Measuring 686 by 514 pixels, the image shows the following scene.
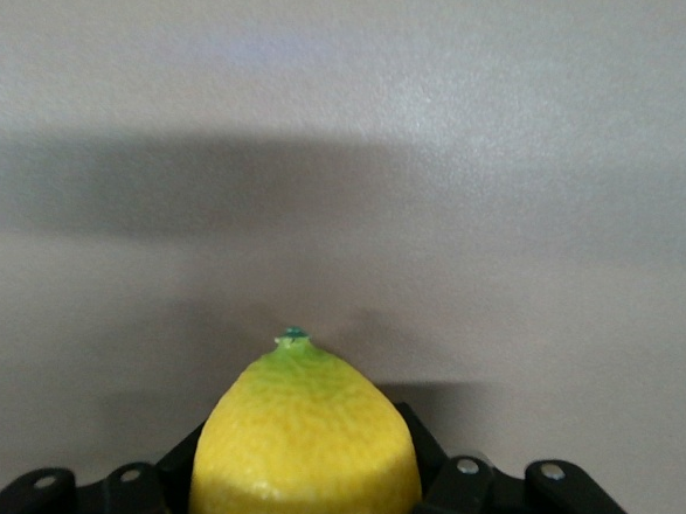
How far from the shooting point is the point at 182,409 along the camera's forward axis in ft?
0.517

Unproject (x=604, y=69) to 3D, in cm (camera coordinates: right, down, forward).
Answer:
(7.9, -5.6, 13.4)

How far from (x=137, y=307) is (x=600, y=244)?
0.153 meters

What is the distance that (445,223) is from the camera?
14.4cm

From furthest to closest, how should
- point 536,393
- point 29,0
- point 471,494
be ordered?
point 536,393
point 29,0
point 471,494

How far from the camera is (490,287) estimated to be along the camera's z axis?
0.149m

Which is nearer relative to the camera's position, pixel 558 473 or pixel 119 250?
pixel 558 473

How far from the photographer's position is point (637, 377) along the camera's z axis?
0.513ft

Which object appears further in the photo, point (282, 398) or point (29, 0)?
point (29, 0)

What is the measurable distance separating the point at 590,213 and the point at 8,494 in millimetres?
172

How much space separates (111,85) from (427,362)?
0.435 feet

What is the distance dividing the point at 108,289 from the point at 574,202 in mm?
153

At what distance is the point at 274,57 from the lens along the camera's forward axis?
0.132 meters

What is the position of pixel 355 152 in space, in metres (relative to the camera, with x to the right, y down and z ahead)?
(0.004, -0.032, 0.139)

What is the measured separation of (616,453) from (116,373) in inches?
7.08

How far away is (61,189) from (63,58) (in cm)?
3.9

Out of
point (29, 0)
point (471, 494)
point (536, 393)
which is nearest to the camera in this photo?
point (471, 494)

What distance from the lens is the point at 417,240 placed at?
14.5 centimetres

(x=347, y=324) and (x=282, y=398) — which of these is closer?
(x=282, y=398)

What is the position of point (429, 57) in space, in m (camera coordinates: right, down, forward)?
(0.026, -0.059, 0.133)

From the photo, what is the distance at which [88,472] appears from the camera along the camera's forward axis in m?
0.163

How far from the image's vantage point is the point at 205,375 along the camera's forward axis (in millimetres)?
155

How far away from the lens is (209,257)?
0.146 metres
